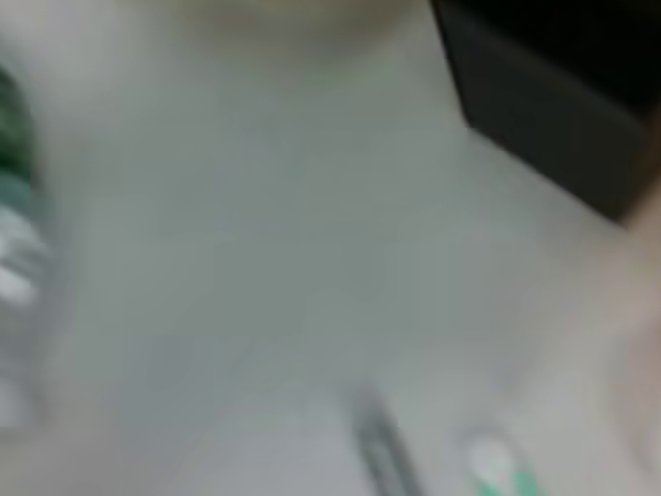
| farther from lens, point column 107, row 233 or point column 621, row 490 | Point column 107, row 233. |
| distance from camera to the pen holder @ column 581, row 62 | 330mm. |
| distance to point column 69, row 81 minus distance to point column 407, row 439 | 91mm. |
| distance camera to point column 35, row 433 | 351mm. |
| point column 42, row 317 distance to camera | 365mm. |
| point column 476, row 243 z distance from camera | 327mm. |
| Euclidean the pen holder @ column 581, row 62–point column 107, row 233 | 205mm. |
